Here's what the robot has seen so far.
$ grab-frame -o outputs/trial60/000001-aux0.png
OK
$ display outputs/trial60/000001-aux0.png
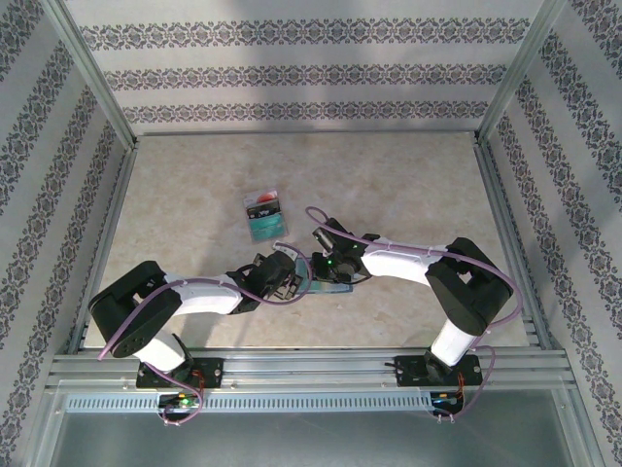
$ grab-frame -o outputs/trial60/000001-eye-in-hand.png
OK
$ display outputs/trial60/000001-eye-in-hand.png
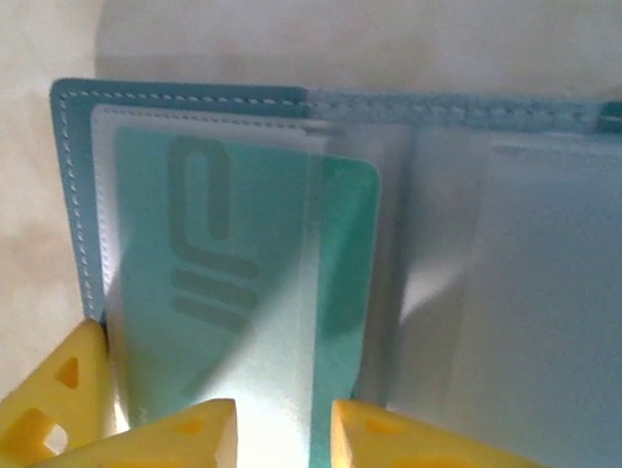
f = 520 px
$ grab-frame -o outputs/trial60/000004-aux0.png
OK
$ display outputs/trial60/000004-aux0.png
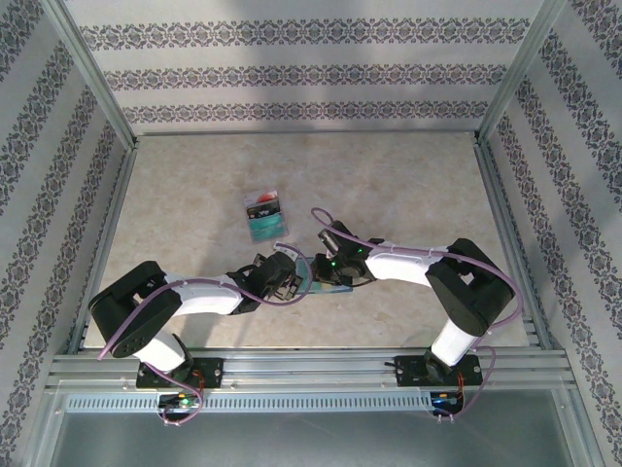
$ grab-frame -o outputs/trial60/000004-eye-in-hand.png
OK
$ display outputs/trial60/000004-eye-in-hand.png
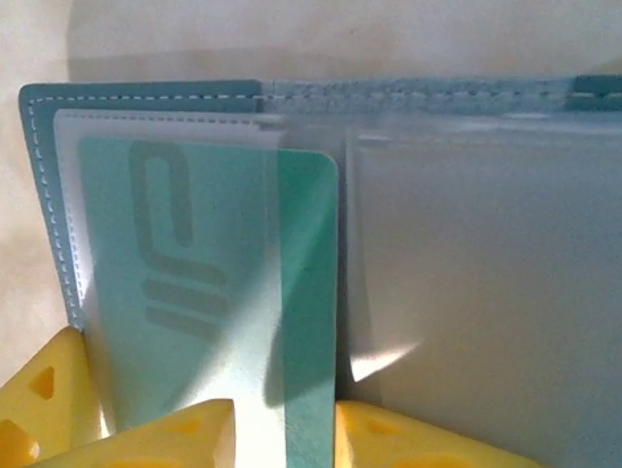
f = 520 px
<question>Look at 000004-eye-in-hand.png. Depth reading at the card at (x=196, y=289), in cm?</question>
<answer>10.0</answer>
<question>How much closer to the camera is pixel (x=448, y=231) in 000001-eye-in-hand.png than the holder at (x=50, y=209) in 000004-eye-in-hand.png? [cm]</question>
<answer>2.7</answer>
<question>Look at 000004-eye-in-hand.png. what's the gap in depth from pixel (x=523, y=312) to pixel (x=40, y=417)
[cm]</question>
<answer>2.1</answer>
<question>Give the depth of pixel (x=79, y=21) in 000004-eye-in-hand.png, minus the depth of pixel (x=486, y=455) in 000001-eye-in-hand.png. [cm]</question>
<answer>3.1</answer>
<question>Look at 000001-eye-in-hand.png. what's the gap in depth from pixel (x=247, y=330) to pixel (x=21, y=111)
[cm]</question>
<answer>2.3</answer>
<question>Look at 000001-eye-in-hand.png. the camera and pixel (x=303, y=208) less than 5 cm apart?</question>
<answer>no</answer>
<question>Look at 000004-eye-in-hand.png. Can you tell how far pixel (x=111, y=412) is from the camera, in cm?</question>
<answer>12.1</answer>
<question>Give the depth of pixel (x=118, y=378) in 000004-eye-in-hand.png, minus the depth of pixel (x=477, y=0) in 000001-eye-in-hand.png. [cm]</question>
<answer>3.7</answer>
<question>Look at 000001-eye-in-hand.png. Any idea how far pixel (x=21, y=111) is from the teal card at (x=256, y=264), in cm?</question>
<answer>7.4</answer>
